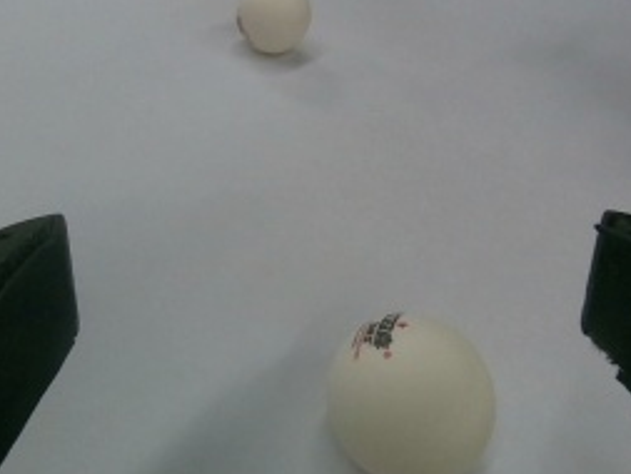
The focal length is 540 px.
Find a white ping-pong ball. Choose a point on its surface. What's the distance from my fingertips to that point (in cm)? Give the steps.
Where the fingertips would meet: at (320, 235), depth ≈ 11.4 cm
White ping-pong ball: at (412, 390), depth ≈ 11.7 cm
Ahead = object depth - fingertip depth = 11.7 - 11.4 = 0.3 cm
Right of the fingertips ≈ 2.0 cm
Down from the fingertips ≈ 3.4 cm
Straight-line distance = √(ahead² + right² + down²) = √(0.3² + 2.0² + 3.4²) = 4.0 cm
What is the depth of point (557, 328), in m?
0.184
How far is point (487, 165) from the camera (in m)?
0.250
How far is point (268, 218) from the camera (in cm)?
20.3
